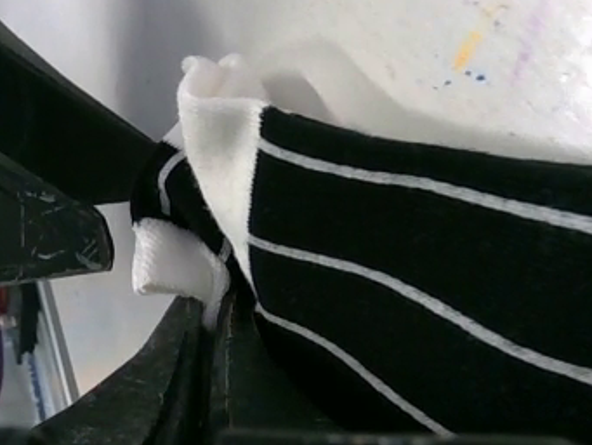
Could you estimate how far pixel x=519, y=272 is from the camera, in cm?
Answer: 8.2 cm
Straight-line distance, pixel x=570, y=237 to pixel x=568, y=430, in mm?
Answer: 21 mm
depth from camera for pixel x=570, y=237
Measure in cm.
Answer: 7.7 cm
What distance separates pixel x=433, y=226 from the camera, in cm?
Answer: 9.3 cm
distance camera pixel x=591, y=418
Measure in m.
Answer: 0.075 m
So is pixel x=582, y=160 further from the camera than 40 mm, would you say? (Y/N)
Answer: Y
